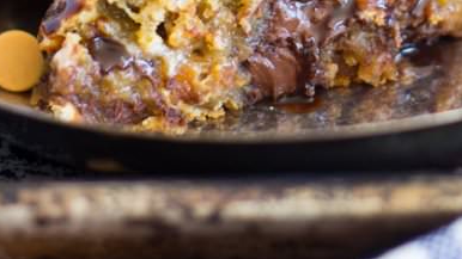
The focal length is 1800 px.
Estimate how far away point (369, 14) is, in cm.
32.8
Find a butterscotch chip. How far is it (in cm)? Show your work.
Location: (14, 61)
Opposite edges: (7, 31), (22, 90)
Apparent size = √((22 − 7)² + (90 − 31)²) = 61 px
Actual size ≈ 1.1 cm
Depth = focal length × actual size / apparent size = 1800 × 1.1 / 61 = 32.5 cm
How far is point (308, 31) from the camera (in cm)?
32.8
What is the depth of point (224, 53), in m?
0.323
